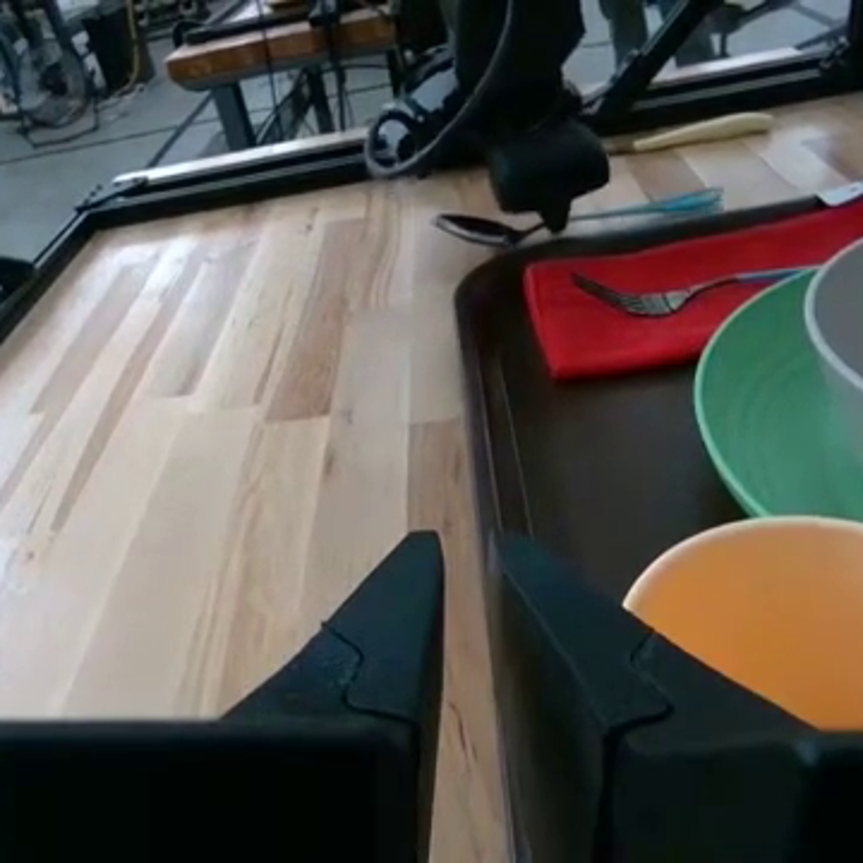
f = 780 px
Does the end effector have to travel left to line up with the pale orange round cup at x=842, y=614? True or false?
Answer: false
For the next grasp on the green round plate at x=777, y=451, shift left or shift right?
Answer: Right, I think.
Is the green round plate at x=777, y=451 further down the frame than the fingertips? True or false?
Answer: False.
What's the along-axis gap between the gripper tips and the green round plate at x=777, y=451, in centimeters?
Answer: 19.8 cm forward.
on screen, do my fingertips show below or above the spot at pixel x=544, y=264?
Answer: The fingertips appear below the spot at pixel x=544, y=264 in the photo.
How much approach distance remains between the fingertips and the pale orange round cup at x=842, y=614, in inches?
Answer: 2.5 in.
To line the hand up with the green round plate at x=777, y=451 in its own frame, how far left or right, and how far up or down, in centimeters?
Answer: To center the green round plate at x=777, y=451 on the tool axis, the gripper moves 14.2 cm right and 5.7 cm down.
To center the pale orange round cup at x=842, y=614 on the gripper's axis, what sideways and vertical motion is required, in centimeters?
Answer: Move the gripper 9.6 cm right and 4.8 cm down.
